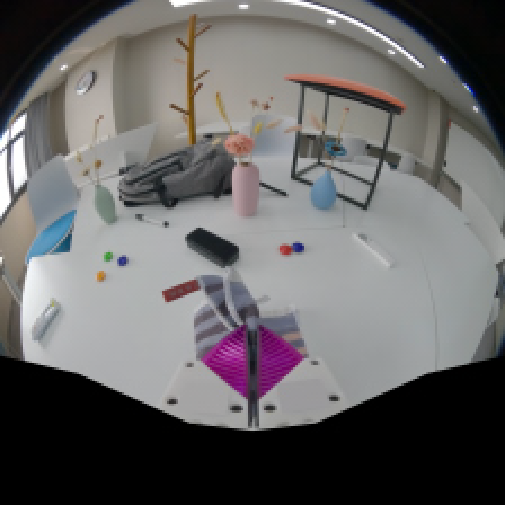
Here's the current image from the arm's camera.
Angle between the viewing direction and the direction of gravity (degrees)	46
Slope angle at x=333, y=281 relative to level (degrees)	0
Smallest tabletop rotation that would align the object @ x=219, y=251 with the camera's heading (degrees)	57
